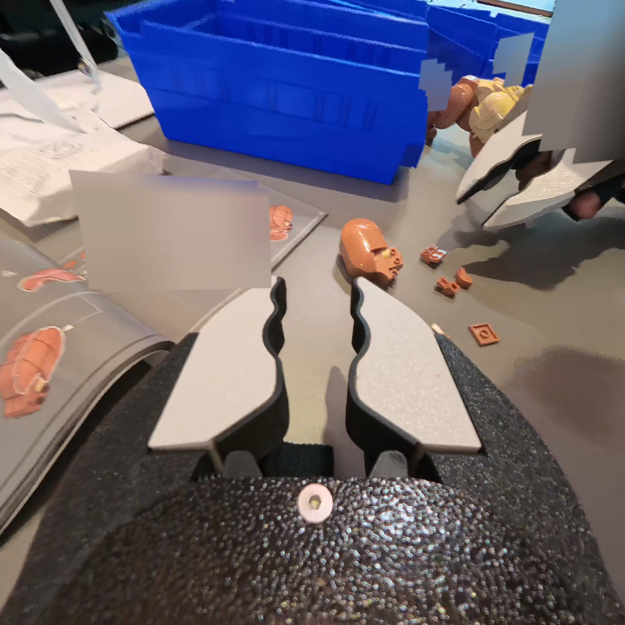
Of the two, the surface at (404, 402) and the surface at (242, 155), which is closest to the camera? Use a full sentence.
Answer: Measured from the camera, the closer of the surface at (404, 402) and the surface at (242, 155) is the surface at (404, 402).
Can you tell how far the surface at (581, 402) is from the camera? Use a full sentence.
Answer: The z-distance from the camera to the surface at (581, 402) is 7.3 in.
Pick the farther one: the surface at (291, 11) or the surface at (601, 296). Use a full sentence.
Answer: Of the surface at (291, 11) and the surface at (601, 296), the one with the larger depth is the surface at (291, 11).
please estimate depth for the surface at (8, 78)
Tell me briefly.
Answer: The depth at the surface at (8, 78) is 10.3 in.
